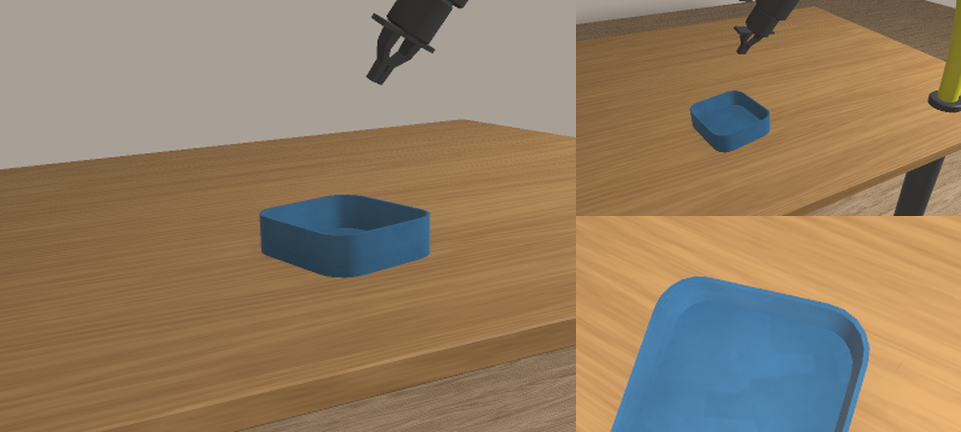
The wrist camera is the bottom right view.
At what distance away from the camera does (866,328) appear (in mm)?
315

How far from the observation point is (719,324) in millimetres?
318

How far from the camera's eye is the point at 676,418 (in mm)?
296

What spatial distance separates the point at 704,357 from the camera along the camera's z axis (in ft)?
1.02

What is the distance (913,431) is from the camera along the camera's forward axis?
29.1 centimetres

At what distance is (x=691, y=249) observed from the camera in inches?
13.52

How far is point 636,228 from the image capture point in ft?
1.16

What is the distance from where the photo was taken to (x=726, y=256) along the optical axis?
13.36 inches
